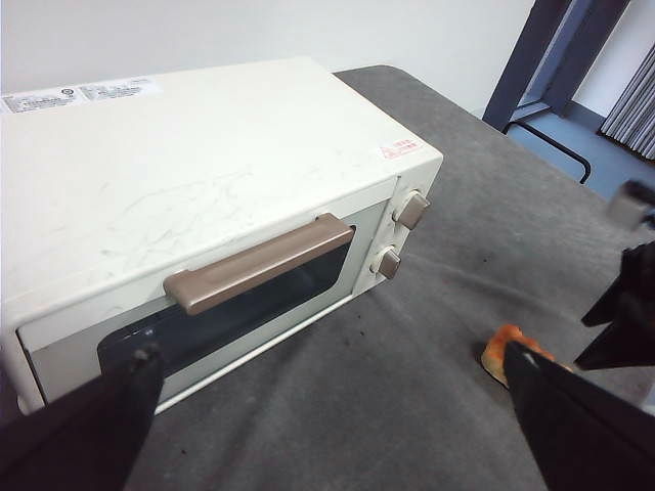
(1) Does the ray from the fingers go within 4 centimetres of the handle?
Solution: no
(2) Compute the depth of the handle in camera coordinates.
Solution: 29.4 centimetres
(3) Aligning with the oven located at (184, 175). Lateral correction? Vertical correction?
Solution: 10.5 centimetres left and 0.4 centimetres up
